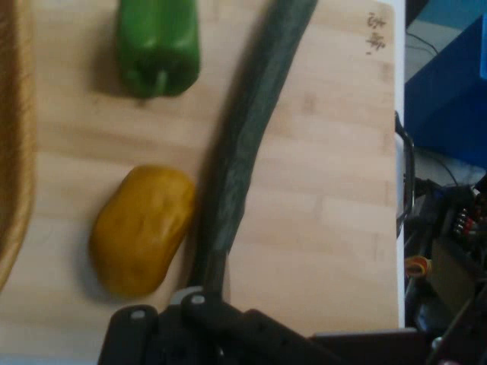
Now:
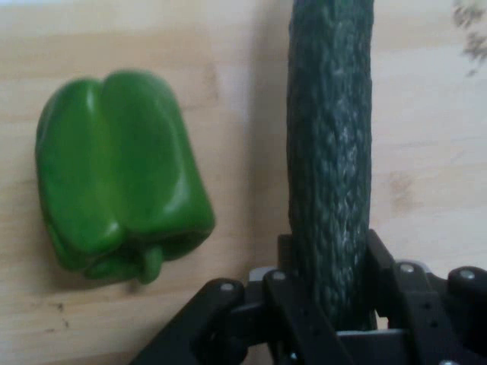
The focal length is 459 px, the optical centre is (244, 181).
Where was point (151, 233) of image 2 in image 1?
[168, 52]
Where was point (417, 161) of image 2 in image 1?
[322, 90]
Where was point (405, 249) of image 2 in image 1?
[302, 133]
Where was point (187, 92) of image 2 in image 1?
[199, 11]
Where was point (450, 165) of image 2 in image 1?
[341, 98]
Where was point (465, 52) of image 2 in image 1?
[368, 41]
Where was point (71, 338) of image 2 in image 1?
[99, 118]
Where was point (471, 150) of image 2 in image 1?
[355, 94]
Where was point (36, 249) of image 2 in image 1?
[90, 66]
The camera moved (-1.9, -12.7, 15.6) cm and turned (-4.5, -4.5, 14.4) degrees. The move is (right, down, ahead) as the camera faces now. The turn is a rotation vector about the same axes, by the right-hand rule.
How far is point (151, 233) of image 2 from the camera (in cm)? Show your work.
Same point in image 1: (168, 52)
Lens distortion: small
With the camera's turn undone = (168, 52) rotated by (4.5, 4.5, -14.4) degrees = (168, 33)
Disparity in y = 33 − 233 = -200 px
Pixels from centre = 33 − 181 = -148 px
Depth = (focal length × move down − pixels from centre × move ahead) ÷ disparity = (459 × (-12.7) − (-148) × 15.6) ÷ (-200) = (-5829.3 − (-2308.8)) ÷ (-200) = -3520.5 ÷ (-200) = 17.6 cm
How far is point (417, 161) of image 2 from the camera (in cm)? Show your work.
Same point in image 1: (322, 90)
Lens distortion: small
With the camera's turn undone = (322, 90) rotated by (4.5, 4.5, -14.4) degrees = (331, 29)
Disparity in y = 29 − 161 = -132 px
Pixels from centre = 29 − 181 = -152 px
Depth = (focal length × move down − pixels from centre × move ahead) ÷ disparity = (459 × (-12.7) − (-152) × 15.6) ÷ (-132) = (-5829.3 − (-2371.2)) ÷ (-132) = -3458.1 ÷ (-132) = 26.2 cm
